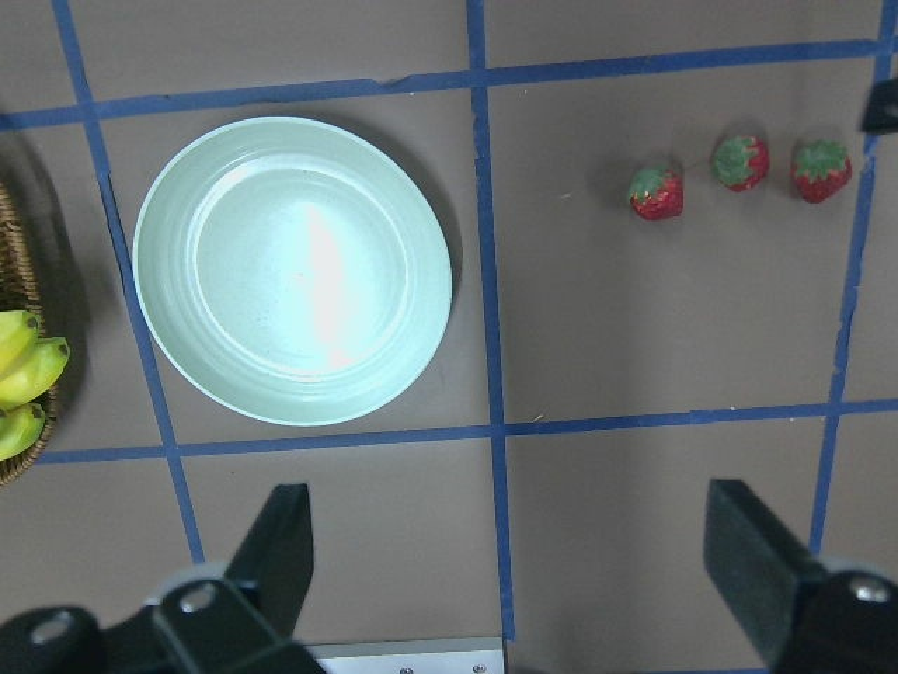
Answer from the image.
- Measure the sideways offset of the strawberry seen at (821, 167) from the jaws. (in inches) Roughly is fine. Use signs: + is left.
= -8
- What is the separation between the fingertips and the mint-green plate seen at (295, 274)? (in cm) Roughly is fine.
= 30
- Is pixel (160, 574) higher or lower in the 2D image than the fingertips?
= lower
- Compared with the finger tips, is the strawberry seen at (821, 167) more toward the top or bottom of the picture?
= top
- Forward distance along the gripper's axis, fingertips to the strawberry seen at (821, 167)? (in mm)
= 248
